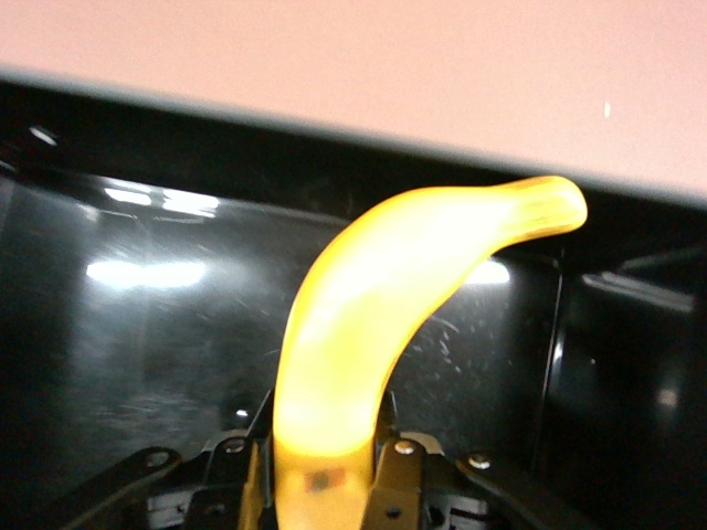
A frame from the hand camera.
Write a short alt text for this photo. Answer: A bright yellow banana held upright in a black robotic gripper in front of a shiny black surface.
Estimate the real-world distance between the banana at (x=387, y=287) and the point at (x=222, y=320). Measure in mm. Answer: 133 millimeters
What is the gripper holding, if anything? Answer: The gripper is holding a yellow banana between its jaws.
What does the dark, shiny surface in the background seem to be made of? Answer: It seems to be made of glossy black plastic.
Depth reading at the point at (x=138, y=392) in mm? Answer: 218 millimeters
